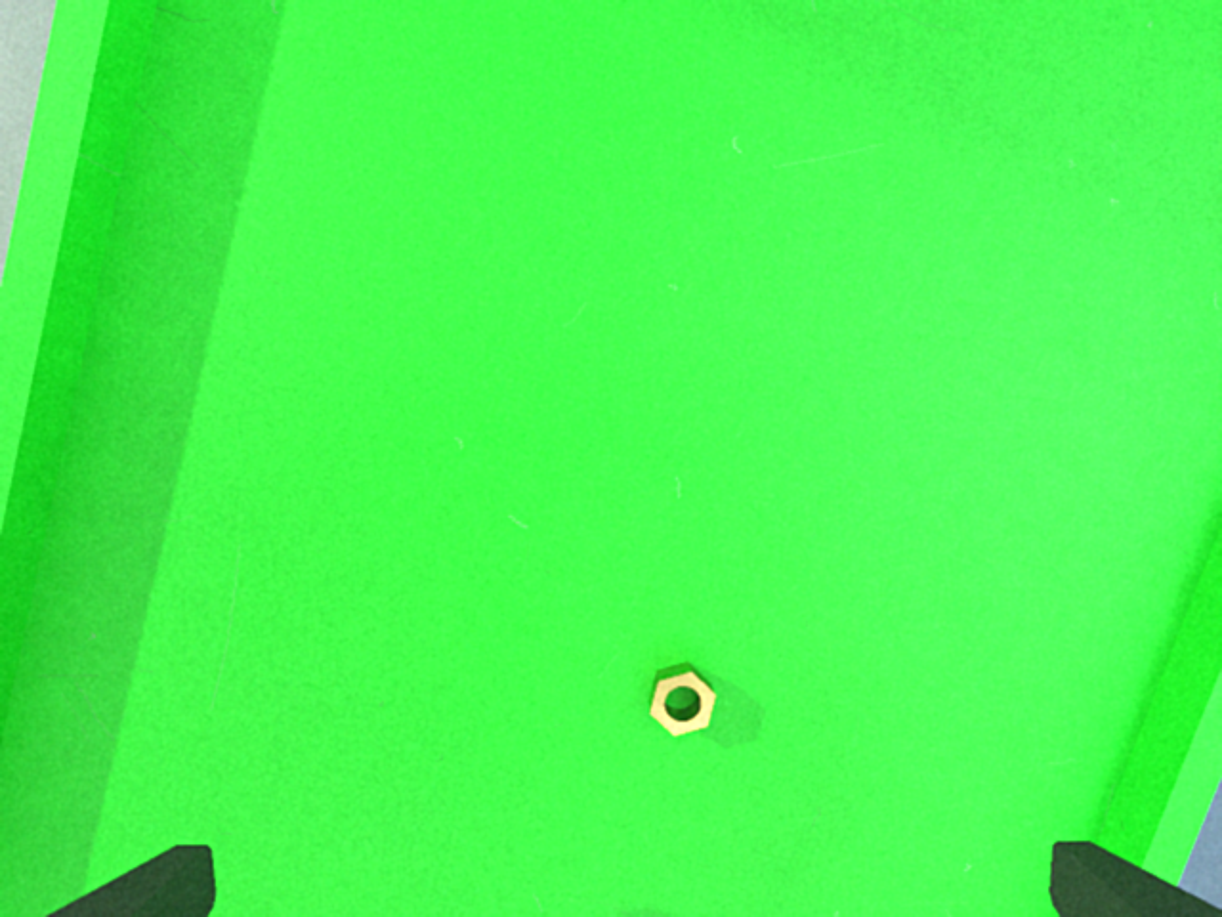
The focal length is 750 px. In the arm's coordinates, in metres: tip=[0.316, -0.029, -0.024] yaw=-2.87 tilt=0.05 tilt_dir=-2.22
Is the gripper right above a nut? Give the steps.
Nut: pixel (684, 715)
Going straight down, the gripper lands at: (619, 742)
Error right in the image: about 0.011 m
Error up in the image: about 0.005 m
Image right, in the arm's axes = (cos(yaw), sin(yaw)) = (cos(-2.87), sin(-2.87)) = (-0.963, -0.268)
Image up, in the arm's axes = (-sin(yaw), cos(yaw)) = (0.268, -0.963)
Move = error right * image right + error up * image up = 0.011 * (-0.963, -0.268) + 0.005 * (0.268, -0.963) = (-0.009, -0.008) m
Goal = tip + move = (0.316, -0.029) + (-0.009, -0.008) = (0.307, -0.037) m
Distance to move = sqrt((-0.009)^2 + (-0.008)^2) = 0.012 m
Lined up (within 0.02 m)? 0.012 < 0.02, so yes
